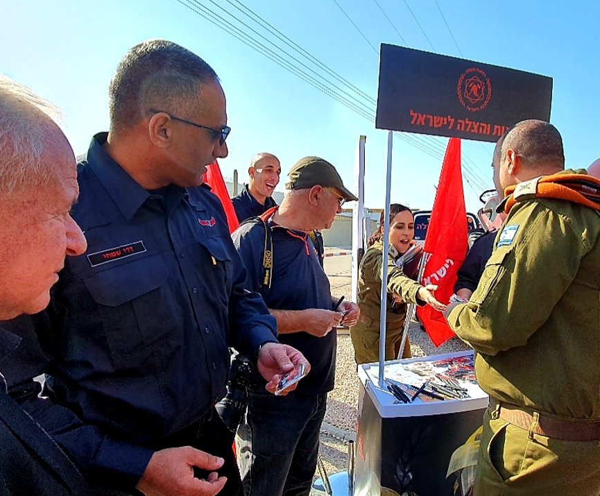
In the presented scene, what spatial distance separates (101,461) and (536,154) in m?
2.02

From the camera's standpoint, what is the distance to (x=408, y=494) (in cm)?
181

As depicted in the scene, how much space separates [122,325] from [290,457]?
1.31 metres

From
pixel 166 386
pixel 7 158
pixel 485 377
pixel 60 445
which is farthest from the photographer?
pixel 485 377

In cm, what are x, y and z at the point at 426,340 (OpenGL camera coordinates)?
(225, -166, -716)

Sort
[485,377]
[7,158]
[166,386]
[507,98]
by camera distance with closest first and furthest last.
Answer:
1. [7,158]
2. [166,386]
3. [485,377]
4. [507,98]

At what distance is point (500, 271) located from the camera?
153 centimetres

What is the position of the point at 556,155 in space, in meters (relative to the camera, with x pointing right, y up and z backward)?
(1.14, 0.41, -1.81)

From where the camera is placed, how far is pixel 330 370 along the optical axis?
7.77ft

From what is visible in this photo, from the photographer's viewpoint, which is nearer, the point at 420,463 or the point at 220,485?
the point at 220,485

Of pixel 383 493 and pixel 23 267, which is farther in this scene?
pixel 383 493

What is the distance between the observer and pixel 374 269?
3.96m

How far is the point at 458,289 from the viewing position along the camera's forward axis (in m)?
3.51

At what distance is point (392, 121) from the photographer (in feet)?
7.99

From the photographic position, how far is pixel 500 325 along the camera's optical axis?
4.80ft

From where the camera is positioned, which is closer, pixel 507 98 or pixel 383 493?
pixel 383 493

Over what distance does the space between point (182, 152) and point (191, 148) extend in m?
0.04

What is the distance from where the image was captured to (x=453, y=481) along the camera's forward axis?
1862 mm

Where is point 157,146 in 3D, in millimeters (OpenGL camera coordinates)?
(-497, 355, -1461)

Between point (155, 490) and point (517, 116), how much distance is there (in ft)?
9.88

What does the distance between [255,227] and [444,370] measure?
1353mm

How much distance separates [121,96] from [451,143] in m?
2.93

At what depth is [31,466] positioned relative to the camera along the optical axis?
0.70m
